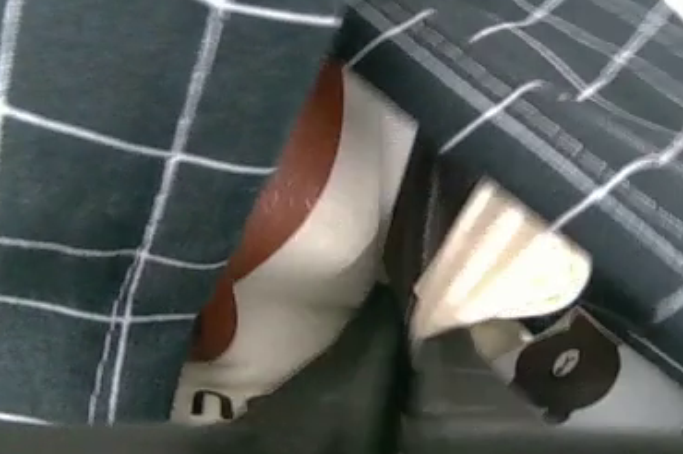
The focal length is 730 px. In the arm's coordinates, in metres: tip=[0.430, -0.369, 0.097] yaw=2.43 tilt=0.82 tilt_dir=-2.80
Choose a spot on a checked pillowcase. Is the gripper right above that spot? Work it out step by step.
Checked pillowcase: at (32, 54)
Spot straight below the gripper: (408, 307)
Offset right in the picture: about -0.062 m
Offset up in the picture: about 0.048 m
Picture right, in the arm's axes = (cos(yaw), sin(yaw)) = (cos(2.43), sin(2.43)) = (-0.757, 0.653)
Picture up, in the arm's axes = (-sin(yaw), cos(yaw)) = (-0.653, -0.757)
Move = offset right * picture right + offset up * picture up = -0.062 * (-0.757, 0.653) + 0.048 * (-0.653, -0.757) = (0.016, -0.077) m
New position = tip + move = (0.430, -0.369) + (0.016, -0.077) = (0.446, -0.446) m
Length of the move = sqrt(0.016^2 + (-0.077)^2) = 0.079 m
Lined up (within 0.02 m)? 0.079 >= 0.02, so no
